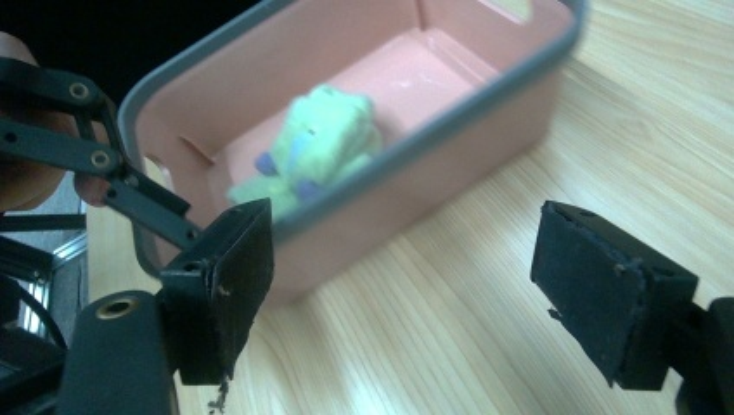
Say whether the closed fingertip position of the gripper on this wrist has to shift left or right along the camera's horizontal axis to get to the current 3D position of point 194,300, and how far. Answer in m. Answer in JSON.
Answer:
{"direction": "left", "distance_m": 0.039}

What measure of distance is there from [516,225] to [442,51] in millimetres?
173

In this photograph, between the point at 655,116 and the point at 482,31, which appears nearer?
the point at 655,116

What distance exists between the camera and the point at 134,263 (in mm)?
312

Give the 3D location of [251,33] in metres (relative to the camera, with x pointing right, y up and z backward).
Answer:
(-0.089, 0.135, -0.291)

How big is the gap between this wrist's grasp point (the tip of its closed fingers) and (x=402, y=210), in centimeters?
11.6

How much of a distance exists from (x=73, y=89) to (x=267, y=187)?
0.144m

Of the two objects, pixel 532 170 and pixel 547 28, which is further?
pixel 532 170

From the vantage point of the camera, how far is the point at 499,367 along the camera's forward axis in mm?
197

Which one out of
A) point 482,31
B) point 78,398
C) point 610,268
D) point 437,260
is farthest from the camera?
point 482,31

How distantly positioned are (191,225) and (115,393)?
0.232 ft

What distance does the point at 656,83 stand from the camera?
25.0 cm

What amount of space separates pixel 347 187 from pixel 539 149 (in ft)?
0.489

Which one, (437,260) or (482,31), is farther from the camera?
(482,31)

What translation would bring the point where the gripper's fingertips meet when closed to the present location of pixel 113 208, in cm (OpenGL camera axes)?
(-9.3, 0.6, -1.2)

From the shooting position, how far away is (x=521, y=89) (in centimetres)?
18.5

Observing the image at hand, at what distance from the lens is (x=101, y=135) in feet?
0.412

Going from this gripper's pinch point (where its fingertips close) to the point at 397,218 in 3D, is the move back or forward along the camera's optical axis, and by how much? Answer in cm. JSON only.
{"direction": "forward", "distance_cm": 12.0}

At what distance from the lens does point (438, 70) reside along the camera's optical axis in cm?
31.1

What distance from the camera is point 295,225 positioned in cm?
17.9

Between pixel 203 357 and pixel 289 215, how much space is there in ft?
0.362

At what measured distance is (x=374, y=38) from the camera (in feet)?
1.110

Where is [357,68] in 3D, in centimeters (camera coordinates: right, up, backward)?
(-0.8, 12.7, -34.2)

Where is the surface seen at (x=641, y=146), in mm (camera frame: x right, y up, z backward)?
(171, 38, -232)

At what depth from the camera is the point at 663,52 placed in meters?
0.260

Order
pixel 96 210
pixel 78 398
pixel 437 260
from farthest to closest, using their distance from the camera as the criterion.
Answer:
pixel 96 210 → pixel 437 260 → pixel 78 398

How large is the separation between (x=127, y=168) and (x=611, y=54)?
31.4cm
